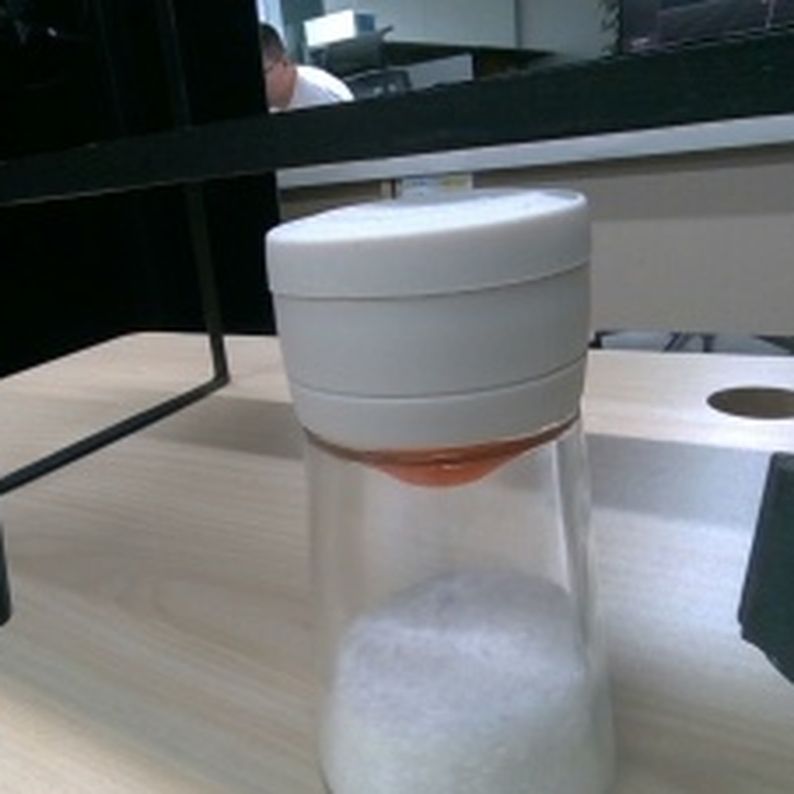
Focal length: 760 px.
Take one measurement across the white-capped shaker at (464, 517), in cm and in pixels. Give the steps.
Physical size ~ 5.3 cm
Edge pixels: (311, 525), (590, 511)
Size in pixels = sqrt((590 - 311)**2 + (525 - 511)**2) = 279 px
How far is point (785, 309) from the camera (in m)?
1.402
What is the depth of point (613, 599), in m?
0.248
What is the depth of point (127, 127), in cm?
150.4
